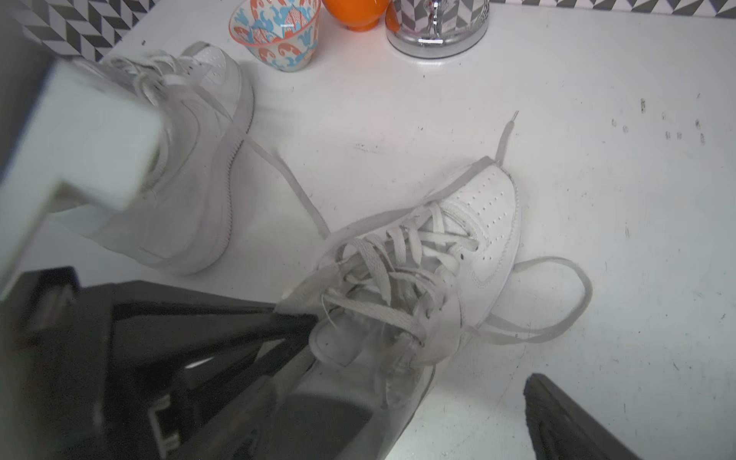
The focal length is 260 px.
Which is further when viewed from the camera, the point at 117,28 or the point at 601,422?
the point at 117,28

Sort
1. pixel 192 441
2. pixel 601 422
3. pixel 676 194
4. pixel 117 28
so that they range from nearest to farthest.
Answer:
pixel 192 441
pixel 601 422
pixel 676 194
pixel 117 28

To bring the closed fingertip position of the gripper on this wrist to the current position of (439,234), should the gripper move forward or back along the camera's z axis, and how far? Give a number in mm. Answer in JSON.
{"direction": "forward", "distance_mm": 92}

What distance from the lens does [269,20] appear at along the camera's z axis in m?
0.354

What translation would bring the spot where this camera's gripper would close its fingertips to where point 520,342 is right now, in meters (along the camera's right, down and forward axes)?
(0.113, 0.029, 0.116)

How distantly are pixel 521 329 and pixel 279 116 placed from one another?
357 mm

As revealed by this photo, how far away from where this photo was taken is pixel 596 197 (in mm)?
252

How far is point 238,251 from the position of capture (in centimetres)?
27.0

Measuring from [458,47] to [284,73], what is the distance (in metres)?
0.246

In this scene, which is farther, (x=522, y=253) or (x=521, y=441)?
(x=522, y=253)

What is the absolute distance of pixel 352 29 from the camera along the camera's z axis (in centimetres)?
39.4

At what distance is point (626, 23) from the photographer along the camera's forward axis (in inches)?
13.69

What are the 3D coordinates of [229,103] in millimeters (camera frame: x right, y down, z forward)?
(-181, -150, 306)

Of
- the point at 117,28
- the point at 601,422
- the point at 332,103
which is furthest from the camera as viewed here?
the point at 117,28

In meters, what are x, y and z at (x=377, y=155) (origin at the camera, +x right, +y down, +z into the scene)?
(-0.004, -0.089, 0.298)

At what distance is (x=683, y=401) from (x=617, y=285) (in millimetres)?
83

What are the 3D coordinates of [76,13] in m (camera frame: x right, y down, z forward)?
(-0.489, -0.335, 0.415)

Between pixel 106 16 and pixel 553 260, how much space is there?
0.758 m

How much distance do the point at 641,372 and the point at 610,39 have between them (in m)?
0.384

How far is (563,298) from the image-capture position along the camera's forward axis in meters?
0.220

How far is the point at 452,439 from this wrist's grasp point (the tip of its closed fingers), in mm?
142

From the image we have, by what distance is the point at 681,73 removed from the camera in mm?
303

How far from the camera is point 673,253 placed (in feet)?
0.738

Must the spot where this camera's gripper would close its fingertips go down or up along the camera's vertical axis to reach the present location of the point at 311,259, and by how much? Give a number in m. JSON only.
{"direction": "up", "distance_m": 0.030}

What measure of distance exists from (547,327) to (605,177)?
16.1 centimetres

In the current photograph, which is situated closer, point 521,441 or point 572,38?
point 521,441

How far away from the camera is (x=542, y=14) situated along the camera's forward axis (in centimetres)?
37.1
